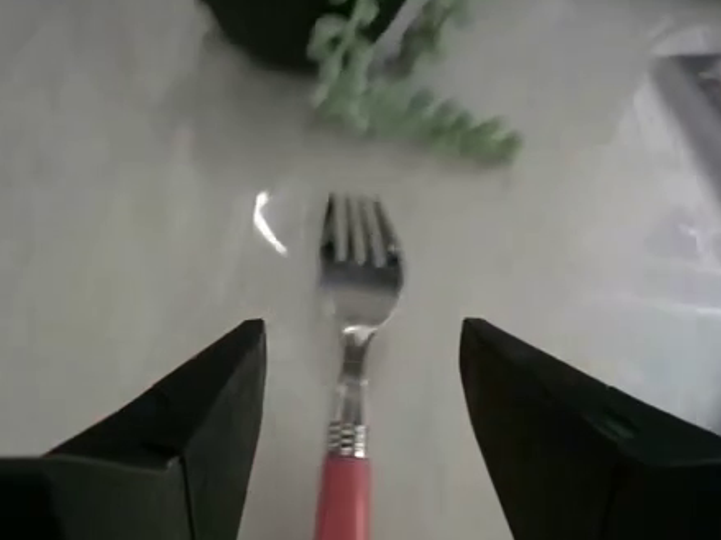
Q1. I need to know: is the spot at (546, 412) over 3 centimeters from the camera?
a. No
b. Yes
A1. b. Yes

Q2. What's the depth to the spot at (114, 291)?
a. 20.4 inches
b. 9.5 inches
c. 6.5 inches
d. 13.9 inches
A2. c. 6.5 inches

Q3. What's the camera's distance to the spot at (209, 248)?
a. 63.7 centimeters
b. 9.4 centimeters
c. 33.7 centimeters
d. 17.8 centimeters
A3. d. 17.8 centimeters

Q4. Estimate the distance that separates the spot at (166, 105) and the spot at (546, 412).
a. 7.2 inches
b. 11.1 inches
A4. a. 7.2 inches

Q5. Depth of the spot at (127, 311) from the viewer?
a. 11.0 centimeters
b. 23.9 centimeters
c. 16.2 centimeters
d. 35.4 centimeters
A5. c. 16.2 centimeters

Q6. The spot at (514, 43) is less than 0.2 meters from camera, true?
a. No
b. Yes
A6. a. No

